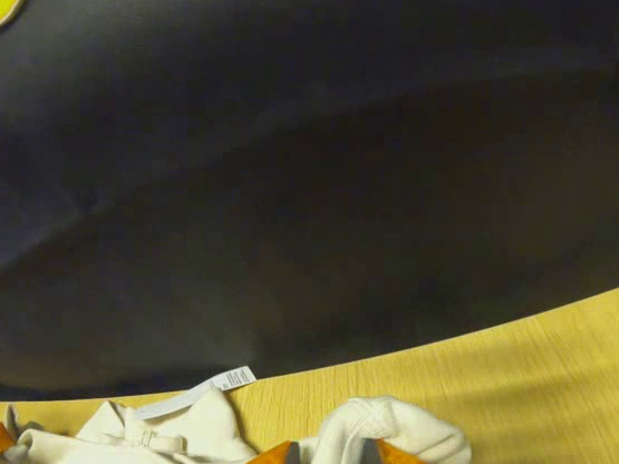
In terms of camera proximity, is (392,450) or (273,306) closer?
(392,450)

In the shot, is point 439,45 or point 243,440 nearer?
point 439,45

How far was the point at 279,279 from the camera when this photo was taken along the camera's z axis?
0.234m

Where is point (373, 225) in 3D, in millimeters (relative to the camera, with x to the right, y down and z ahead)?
(38, -5, 210)

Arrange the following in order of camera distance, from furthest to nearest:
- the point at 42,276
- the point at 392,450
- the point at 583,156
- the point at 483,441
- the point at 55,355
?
the point at 55,355, the point at 42,276, the point at 583,156, the point at 483,441, the point at 392,450

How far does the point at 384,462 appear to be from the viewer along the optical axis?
98mm

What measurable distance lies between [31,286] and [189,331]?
162 millimetres

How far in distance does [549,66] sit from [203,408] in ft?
1.171

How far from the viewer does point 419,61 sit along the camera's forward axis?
0.158 m

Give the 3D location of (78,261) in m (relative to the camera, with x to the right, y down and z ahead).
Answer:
(-0.177, 0.017, 0.232)

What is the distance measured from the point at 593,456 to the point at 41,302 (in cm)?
43.3

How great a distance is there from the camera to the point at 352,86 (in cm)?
16.8

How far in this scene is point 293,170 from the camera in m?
0.194

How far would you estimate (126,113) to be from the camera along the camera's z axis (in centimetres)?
17.5

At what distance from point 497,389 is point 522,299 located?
95mm

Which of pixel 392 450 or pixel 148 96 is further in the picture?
pixel 148 96

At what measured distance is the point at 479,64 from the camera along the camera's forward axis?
0.511 feet

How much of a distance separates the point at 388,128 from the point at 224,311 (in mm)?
179

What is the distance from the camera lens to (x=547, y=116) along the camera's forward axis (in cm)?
16.6

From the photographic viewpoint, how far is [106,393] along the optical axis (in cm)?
32.7

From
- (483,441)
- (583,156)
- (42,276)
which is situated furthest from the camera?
(42,276)

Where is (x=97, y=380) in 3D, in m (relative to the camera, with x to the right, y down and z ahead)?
(-0.243, 0.174, 0.316)

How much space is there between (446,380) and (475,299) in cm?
7.6
